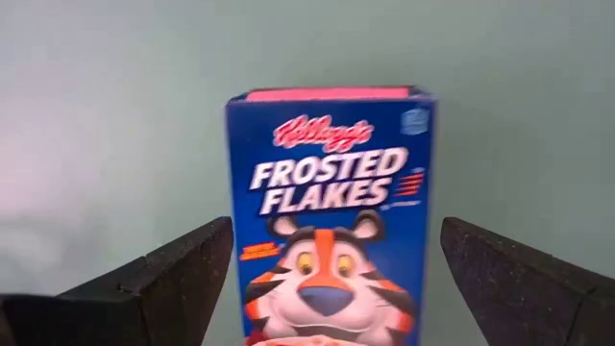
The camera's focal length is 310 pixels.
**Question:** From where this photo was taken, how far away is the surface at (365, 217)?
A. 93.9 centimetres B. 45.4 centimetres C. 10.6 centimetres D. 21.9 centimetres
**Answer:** C

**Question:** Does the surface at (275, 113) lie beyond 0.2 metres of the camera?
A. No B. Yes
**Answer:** A

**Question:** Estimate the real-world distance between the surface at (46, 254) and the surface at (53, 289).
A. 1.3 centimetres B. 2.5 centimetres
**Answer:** B

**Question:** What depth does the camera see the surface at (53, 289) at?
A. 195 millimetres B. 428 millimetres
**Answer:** A

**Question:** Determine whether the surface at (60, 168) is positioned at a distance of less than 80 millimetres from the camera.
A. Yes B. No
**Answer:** B

